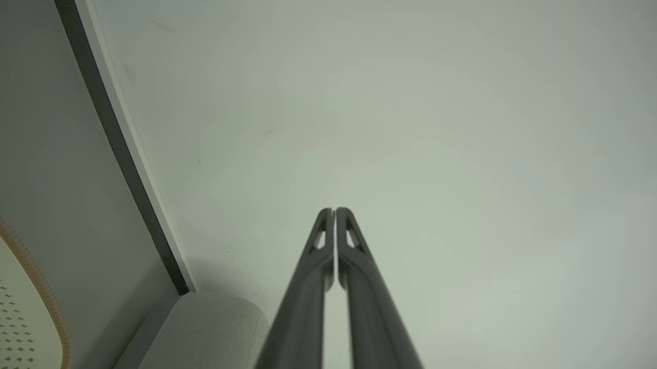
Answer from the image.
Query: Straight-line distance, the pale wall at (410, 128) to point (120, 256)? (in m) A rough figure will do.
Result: ~0.76 meters.
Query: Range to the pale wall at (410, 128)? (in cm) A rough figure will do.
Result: ~56 centimeters.
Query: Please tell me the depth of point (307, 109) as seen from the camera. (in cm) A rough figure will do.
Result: ~53 centimeters.
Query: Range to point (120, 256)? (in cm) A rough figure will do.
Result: ~60 centimeters.
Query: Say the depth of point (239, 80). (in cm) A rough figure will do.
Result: ~50 centimeters.
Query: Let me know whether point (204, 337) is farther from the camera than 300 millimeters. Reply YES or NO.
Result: YES.
